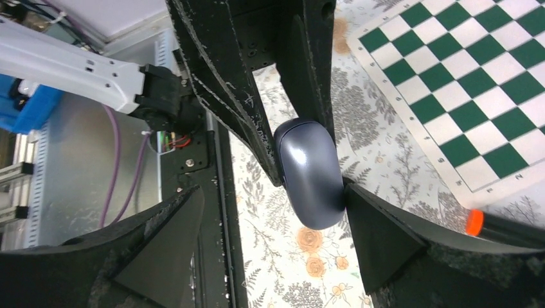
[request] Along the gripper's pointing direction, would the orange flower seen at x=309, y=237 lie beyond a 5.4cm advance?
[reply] Yes
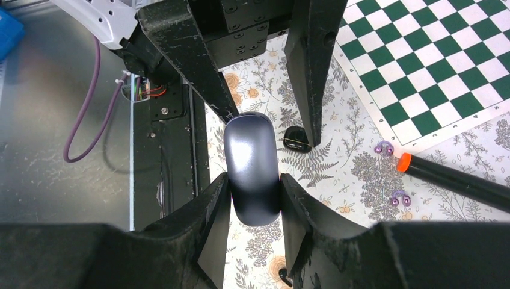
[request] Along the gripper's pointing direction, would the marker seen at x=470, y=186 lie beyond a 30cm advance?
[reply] No
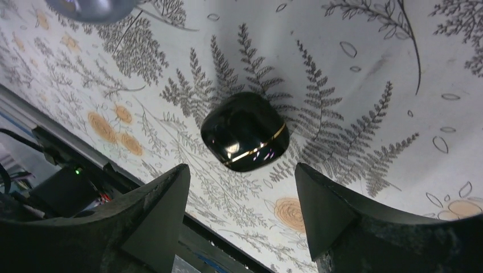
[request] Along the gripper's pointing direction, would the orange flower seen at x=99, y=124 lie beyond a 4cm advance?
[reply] Yes
